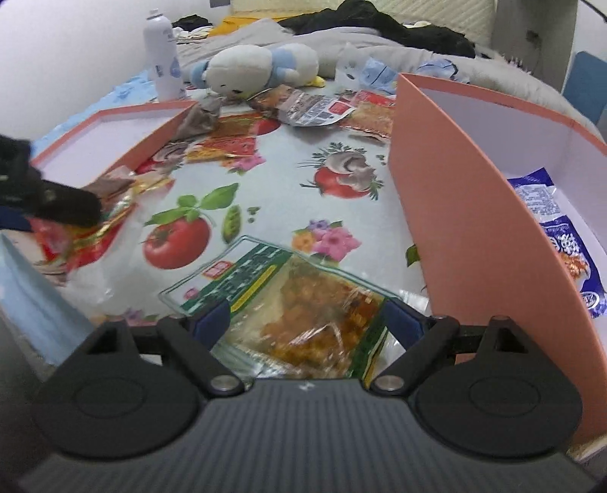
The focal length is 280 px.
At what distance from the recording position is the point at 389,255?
233mm

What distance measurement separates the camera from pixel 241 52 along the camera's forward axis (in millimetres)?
440

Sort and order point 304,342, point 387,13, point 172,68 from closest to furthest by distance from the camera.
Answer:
point 304,342, point 172,68, point 387,13

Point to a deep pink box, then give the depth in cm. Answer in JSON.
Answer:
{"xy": [448, 197], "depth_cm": 16.7}

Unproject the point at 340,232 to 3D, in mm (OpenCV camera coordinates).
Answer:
(29, -2, 253)

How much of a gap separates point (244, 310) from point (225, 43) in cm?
100.3

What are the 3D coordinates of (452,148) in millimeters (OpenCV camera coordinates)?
(92, -55, 157)

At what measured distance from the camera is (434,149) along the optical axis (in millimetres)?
187

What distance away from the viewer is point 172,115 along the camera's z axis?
0.468m

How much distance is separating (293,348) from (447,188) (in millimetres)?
147

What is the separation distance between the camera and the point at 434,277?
19.0cm

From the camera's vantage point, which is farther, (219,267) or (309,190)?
(309,190)

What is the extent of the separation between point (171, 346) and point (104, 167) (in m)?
0.426

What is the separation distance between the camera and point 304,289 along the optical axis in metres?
0.208

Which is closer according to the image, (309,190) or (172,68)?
(309,190)

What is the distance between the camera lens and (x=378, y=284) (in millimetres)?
211

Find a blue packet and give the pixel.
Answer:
[558, 235]

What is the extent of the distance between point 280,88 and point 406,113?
271 millimetres

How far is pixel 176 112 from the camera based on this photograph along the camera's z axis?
0.463m
